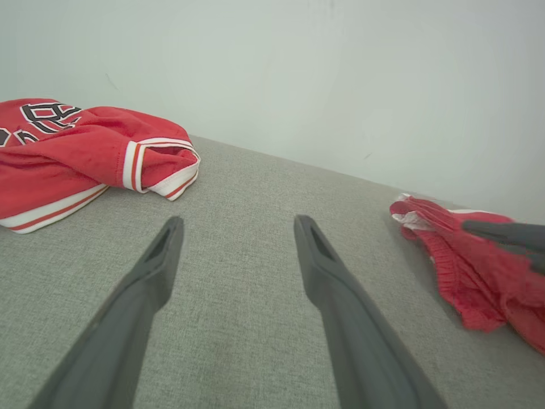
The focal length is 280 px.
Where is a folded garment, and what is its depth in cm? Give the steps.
Position in the image: (473, 283)
Edge pixels: (462, 322), (530, 262)
Size in pixels = sqrt((530 - 462)^2 + (322 - 262)^2) = 91 px
Real size: about 7.0 cm
Distance from the camera = focal length * real size / size in pixels = 280 * 7.0 / 91 = 21.5 cm
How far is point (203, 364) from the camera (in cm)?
16.9
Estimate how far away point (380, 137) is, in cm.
60.1
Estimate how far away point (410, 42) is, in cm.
50.8
